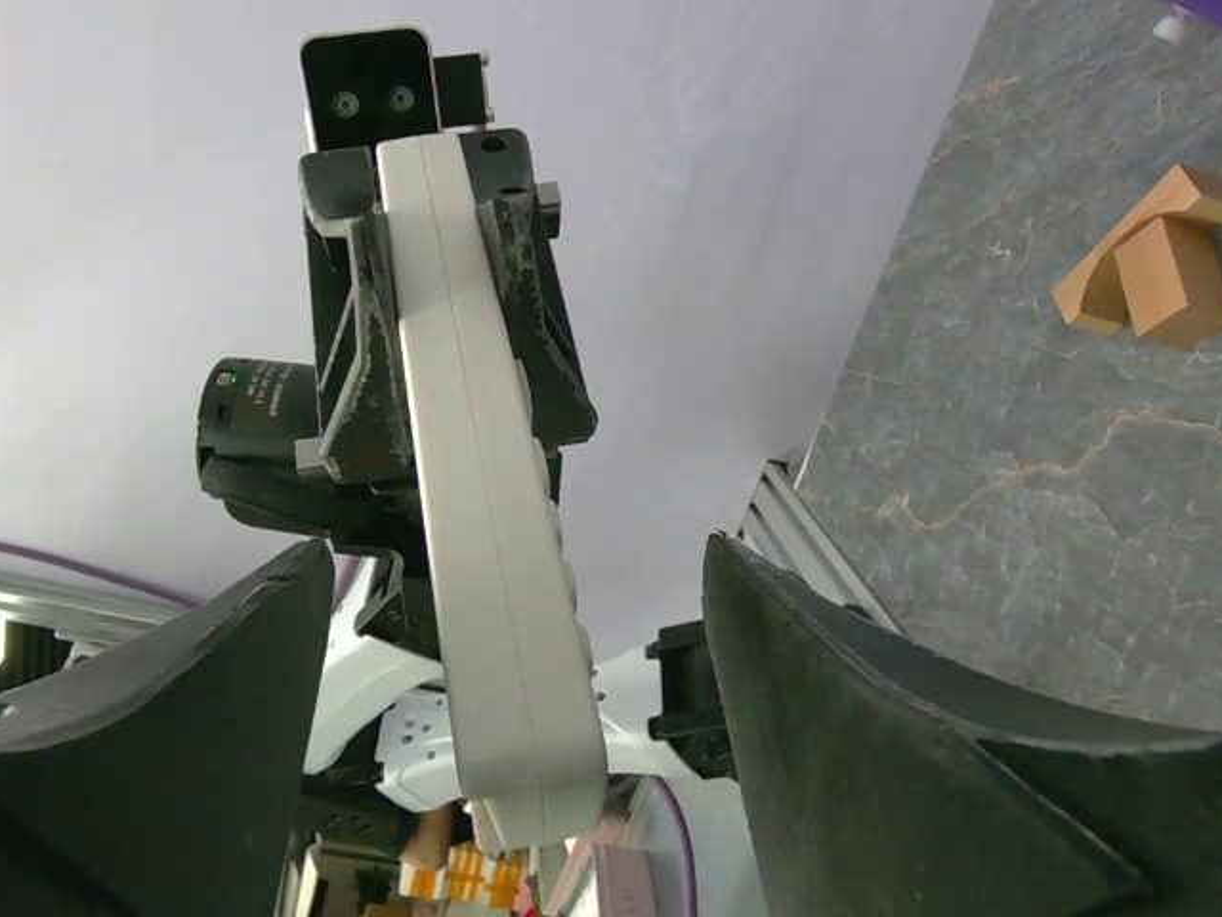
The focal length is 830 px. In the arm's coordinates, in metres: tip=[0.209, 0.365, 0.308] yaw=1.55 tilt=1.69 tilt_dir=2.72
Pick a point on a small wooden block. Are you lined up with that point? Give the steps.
Small wooden block: at (1177, 291)
Spot straight below the gripper: right of the image
Offset right in the image ≈ 0.071 m (as if seen from straight overhead; perspective puts the point's pixel left of the landing spot)
Offset up in the image ≈ 0.211 m
Image right, in the arm's axes = (cos(yaw), sin(yaw)) = (cos(1.55), sin(1.55)) = (0.021, 1.000)
Image up, in the arm's axes = (-sin(yaw), cos(yaw)) = (-1.000, 0.021)
Move = offset right · image right + offset up · image up = 0.071 · (0.021, 1.000) + 0.211 · (-1.000, 0.021) = (-0.210, 0.075) m
Target = tip + move = (0.209, 0.365) + (-0.210, 0.075) = (-0.001, 0.440) m
Length of the move = √((-0.210)² + 0.075²) = 0.223 m
Lined up (within 0.02 m)? 0.223 ≥ 0.02, so no
